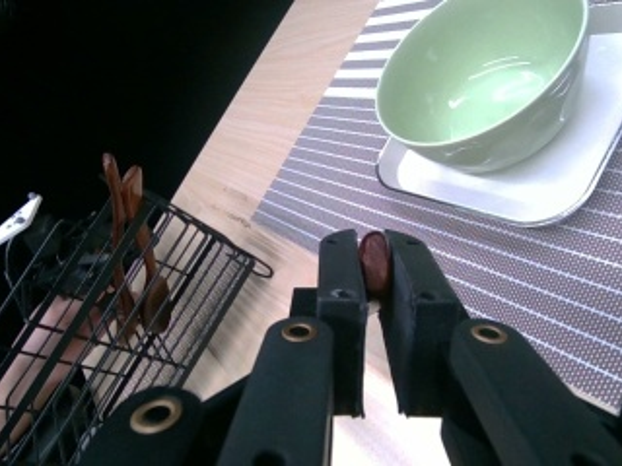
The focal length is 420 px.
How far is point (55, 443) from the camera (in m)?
0.424
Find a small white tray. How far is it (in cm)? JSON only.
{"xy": [527, 195], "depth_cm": 25.1}
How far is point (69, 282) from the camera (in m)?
0.408
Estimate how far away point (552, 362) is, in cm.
20.7
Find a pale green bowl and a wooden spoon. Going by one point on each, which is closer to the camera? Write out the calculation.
Pale green bowl: pixel (479, 82), depth ~ 29.2 cm
Wooden spoon: pixel (156, 315), depth ~ 37.0 cm
Comparison: 29.2 < 37.0
Closer: pale green bowl
